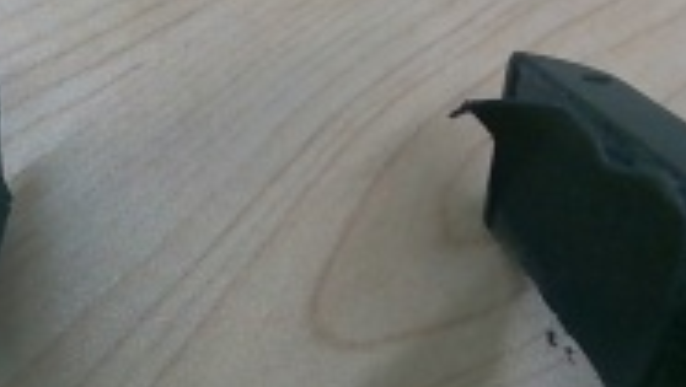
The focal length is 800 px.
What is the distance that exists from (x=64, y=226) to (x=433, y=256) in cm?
5.0

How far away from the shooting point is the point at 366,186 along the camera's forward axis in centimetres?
11.4

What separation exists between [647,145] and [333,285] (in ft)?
0.14

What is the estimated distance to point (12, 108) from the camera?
108mm

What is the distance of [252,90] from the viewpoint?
0.380 ft

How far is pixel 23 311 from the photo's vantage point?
0.325 feet

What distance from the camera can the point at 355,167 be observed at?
0.11 m

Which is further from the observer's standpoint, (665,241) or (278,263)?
(278,263)

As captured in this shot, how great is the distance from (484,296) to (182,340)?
0.131ft

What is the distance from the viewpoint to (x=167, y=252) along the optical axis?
105 millimetres

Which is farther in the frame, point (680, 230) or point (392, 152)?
point (392, 152)

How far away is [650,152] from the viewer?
3.11 inches

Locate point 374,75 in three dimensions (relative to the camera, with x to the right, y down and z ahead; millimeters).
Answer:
(4, -18, 120)

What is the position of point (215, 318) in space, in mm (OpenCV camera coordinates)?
(-17, 16, 103)

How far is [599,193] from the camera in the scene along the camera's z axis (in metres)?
0.08

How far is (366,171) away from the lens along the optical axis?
0.376 ft

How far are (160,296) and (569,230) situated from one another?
1.95 inches

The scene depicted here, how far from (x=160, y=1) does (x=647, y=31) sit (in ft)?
0.24

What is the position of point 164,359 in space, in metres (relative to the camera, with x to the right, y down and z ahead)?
(-0.023, 0.021, 0.100)

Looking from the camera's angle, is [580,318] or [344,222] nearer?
[580,318]

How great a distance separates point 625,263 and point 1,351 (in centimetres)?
7.2
